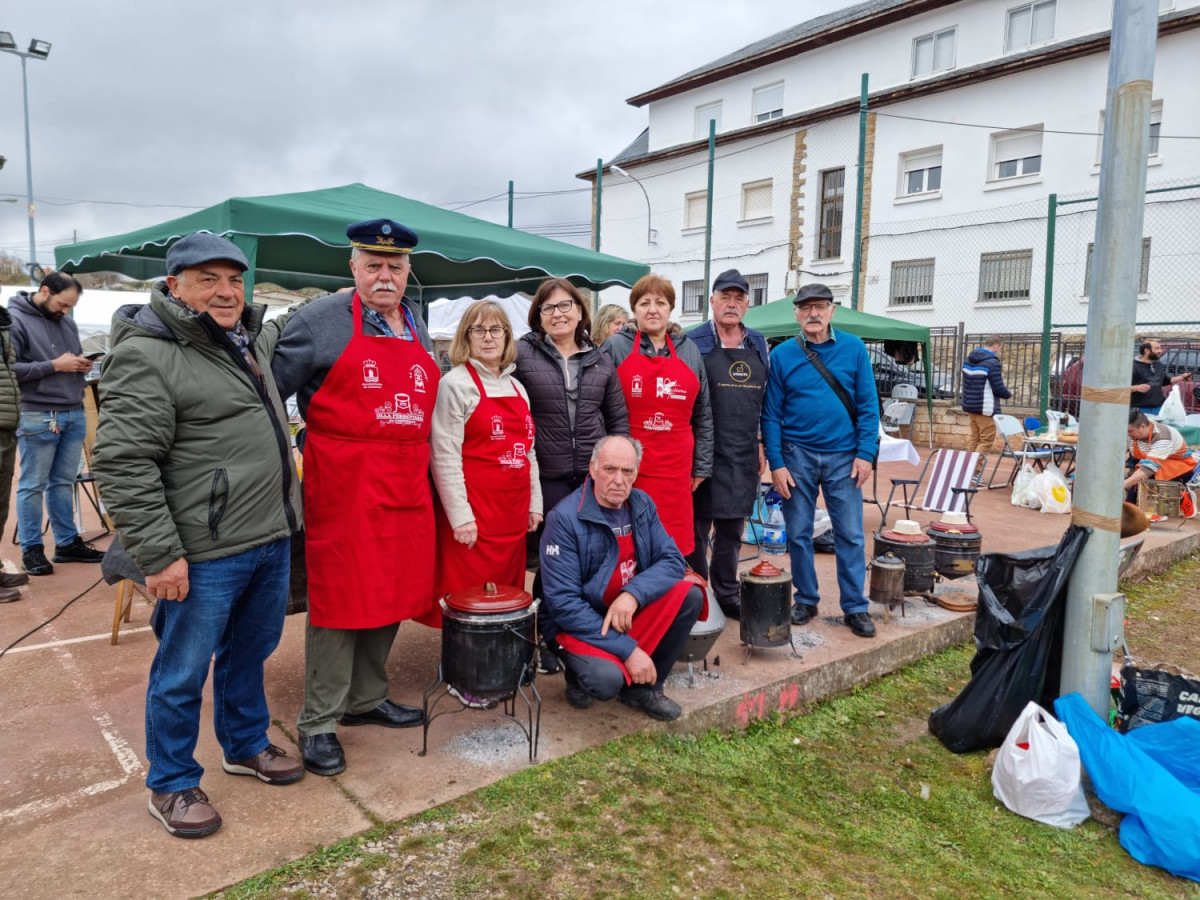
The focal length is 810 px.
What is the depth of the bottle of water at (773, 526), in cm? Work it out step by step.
Endpoints: (775, 504), (775, 554)
Actual size: about 39.6 cm
Apparent size = 554 - 504 = 50 px
Distance from the camera = focal length * actual size / apparent size = 810 * 39.6 / 50 = 641.5 cm
